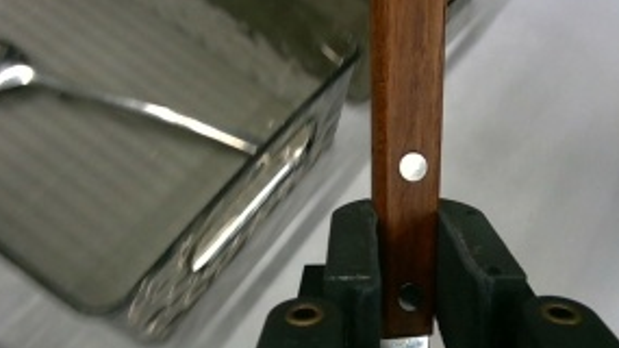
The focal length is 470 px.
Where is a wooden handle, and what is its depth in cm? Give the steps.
Position in the image: (413, 214)
Edges: (372, 141), (439, 141)
Apparent span = 439 - 372 = 67 px
Physical span ≈ 1.2 cm
Distance from the camera = focal length · physical span / apparent span = 470 · 1.2 / 67 = 8.4 cm
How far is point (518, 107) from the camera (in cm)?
31.6
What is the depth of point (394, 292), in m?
0.092
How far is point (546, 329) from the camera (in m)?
0.064
